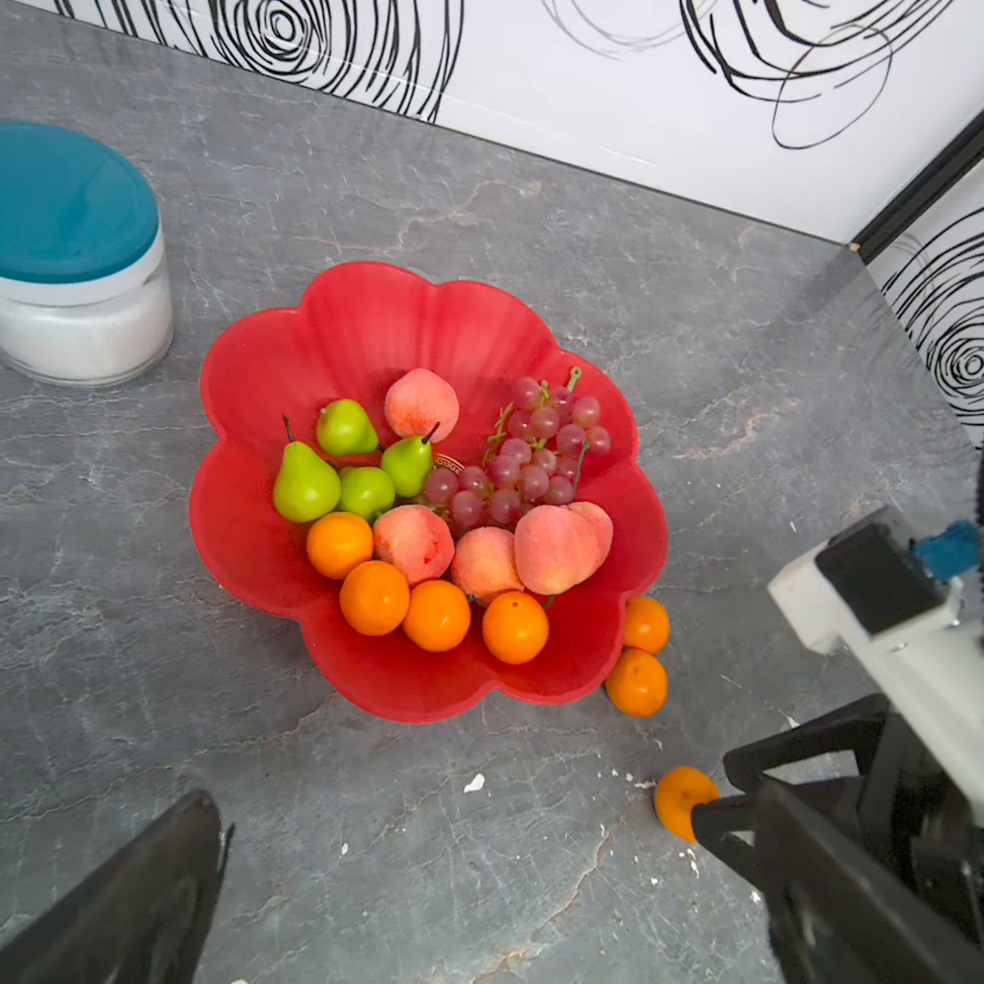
Q: The gripper won't move. Which way, right or left in this image, does the teal lid have to travel to get in line with it?
1. right
2. left
A: 1.
Q: Imagine someone sliding the orange ball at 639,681 over to the red scalloped fruit bowl at 371,325. Right or left, in the image?
1. right
2. left
A: 2.
Q: can you tell me if the teal lid is down or up from the orange ball in the picture?
1. down
2. up
A: 2.
Q: Image question: is the orange ball up or down from the red scalloped fruit bowl at 371,325?
1. up
2. down
A: 2.
Q: Depth from the camera, the teal lid as reference: is the red scalloped fruit bowl at 371,325 closer or farther?
1. farther
2. closer
A: 1.
